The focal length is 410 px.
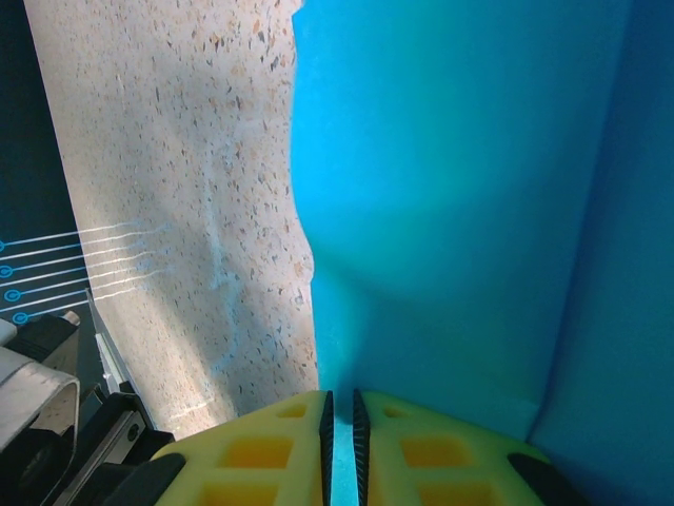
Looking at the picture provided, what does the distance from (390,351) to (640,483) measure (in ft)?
0.144

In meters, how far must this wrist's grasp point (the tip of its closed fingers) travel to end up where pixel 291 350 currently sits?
0.036

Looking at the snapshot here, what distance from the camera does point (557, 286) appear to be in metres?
0.055

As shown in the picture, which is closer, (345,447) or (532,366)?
(532,366)

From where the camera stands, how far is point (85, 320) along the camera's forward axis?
621 mm

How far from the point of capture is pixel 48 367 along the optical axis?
8.9 cm

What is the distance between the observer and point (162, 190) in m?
0.191

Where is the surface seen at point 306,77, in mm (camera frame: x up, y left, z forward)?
(38, 7, 87)

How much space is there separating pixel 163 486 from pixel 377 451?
0.031m

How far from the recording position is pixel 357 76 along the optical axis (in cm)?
7.5

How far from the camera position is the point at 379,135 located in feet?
0.243

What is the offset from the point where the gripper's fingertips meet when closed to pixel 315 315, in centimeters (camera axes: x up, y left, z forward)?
(2.0, 0.7, 1.3)

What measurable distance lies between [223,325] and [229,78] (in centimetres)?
9.5

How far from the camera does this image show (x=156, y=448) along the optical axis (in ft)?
0.519

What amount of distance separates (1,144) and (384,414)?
0.595 m

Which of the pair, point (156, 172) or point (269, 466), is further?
point (156, 172)

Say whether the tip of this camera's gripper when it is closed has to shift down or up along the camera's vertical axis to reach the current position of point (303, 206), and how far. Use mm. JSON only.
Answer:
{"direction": "up", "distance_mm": 47}

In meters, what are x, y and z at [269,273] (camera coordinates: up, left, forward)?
(-0.005, 0.021, 0.125)

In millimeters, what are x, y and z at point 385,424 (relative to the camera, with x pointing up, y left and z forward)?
(-29, -8, 72)

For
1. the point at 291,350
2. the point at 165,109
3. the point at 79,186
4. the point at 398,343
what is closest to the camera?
the point at 398,343

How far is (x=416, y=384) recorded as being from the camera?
0.081 m

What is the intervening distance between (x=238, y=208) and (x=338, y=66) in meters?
0.064

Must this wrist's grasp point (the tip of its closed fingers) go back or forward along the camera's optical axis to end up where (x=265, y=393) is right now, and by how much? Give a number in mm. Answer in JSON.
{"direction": "forward", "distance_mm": 56}

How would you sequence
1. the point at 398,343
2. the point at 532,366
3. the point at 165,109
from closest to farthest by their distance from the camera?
the point at 532,366, the point at 398,343, the point at 165,109

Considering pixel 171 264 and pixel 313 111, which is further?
pixel 171 264

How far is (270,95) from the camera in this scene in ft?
0.335

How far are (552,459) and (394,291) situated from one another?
0.121 feet
